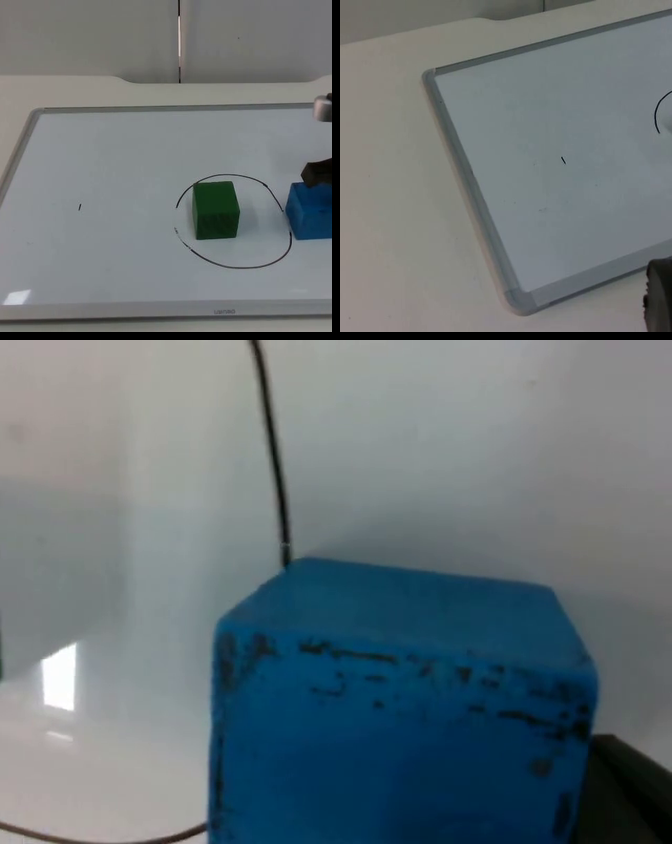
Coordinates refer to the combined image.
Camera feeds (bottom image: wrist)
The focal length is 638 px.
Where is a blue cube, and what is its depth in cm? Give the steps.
Pixel: (399, 707)
Endpoints: (211, 699), (594, 711)
Apparent size = √((594 − 211)² + (711 − 699)²) = 383 px
Actual size ≈ 5.2 cm
Distance = focal length × actual size ÷ apparent size = 638 × 5.2 ÷ 383 = 8.7 cm
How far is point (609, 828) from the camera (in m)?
0.086
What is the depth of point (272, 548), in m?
0.137
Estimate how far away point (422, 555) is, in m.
0.131
